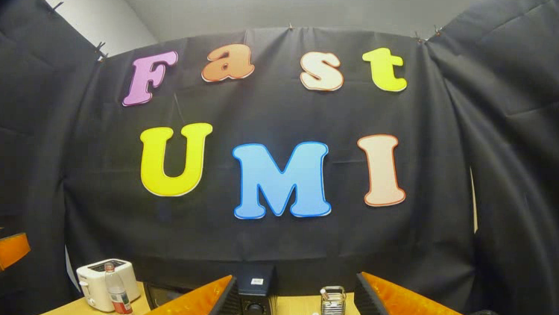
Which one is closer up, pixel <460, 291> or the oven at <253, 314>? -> The oven at <253, 314>
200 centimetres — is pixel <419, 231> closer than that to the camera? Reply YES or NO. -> YES
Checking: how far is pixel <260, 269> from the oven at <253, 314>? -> About 19.5 centimetres
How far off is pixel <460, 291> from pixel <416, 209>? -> About 48.5 centimetres
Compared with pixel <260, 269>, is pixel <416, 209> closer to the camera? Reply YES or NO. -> NO
